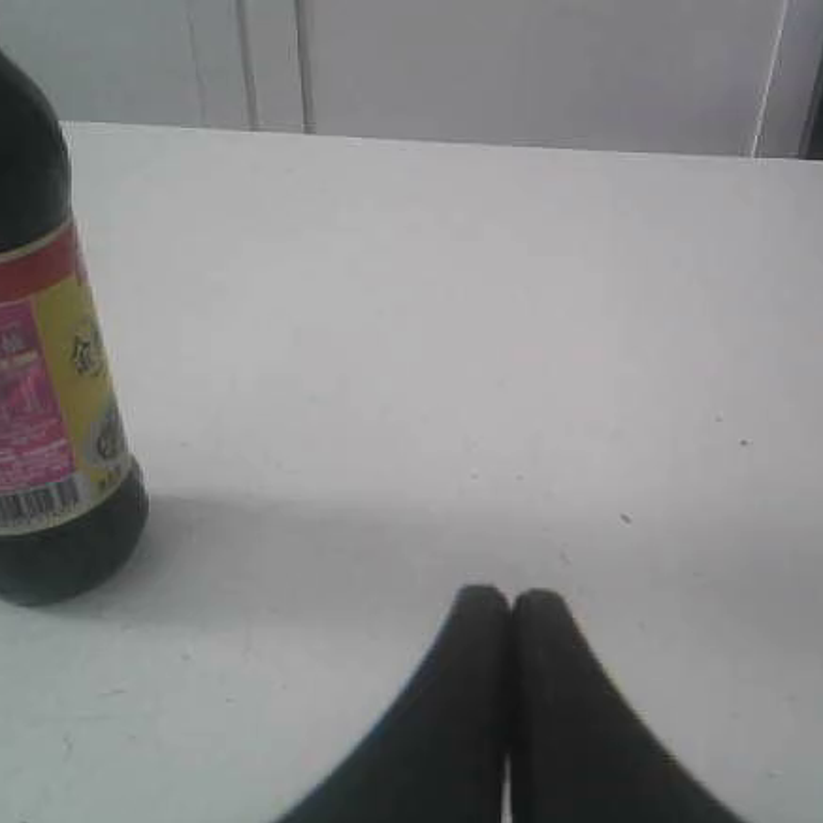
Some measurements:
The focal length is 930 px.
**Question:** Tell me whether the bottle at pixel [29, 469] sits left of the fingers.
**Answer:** Yes.

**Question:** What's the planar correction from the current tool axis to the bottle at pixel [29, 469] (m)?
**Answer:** Left 0.144 m and down 0.044 m.

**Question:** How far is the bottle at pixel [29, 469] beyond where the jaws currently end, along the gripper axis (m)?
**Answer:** 0.162 m.

